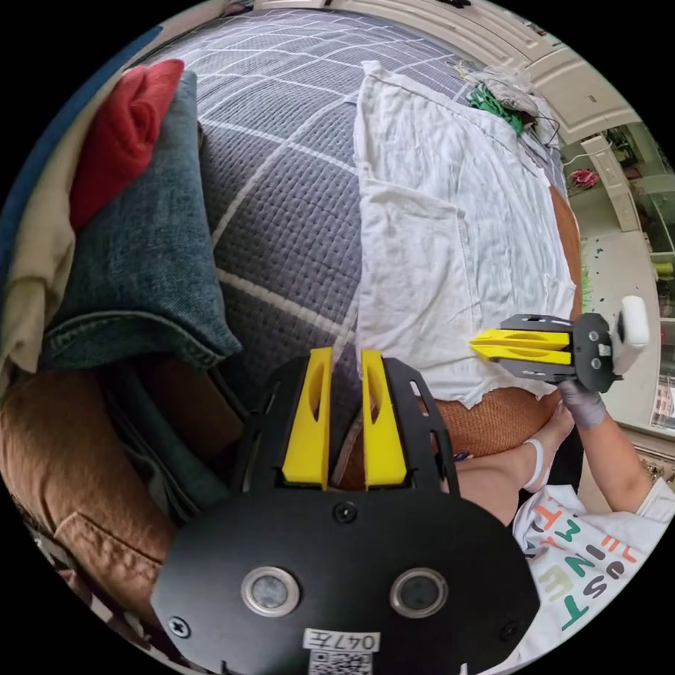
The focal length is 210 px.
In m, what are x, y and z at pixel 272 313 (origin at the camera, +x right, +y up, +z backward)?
(-0.084, 0.032, -0.265)

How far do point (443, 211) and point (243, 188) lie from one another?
0.344m

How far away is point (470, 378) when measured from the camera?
332 mm

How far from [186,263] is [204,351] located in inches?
2.63

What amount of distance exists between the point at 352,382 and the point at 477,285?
304 mm

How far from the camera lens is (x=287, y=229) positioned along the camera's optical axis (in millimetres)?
276

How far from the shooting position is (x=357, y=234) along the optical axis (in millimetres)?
295

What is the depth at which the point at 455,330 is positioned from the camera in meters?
0.327

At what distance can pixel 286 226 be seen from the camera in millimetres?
276

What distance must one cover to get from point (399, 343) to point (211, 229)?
32.2 cm

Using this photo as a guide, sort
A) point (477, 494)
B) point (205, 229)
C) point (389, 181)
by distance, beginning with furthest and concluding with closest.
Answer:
point (389, 181)
point (477, 494)
point (205, 229)

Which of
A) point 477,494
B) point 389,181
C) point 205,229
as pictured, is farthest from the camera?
point 389,181

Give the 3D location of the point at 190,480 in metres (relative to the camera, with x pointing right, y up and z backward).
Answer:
(-0.155, -0.142, -0.151)

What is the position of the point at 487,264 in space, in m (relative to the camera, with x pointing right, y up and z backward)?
(0.312, 0.158, -0.356)

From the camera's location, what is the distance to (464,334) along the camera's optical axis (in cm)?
33.3

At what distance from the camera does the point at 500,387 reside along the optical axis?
0.369 m

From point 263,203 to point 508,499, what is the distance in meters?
0.636

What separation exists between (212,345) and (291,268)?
6.71 inches

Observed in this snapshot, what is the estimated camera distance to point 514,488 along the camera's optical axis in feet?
0.777

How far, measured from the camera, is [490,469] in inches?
11.55

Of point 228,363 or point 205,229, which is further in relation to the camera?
point 228,363

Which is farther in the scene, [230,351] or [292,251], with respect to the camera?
[292,251]
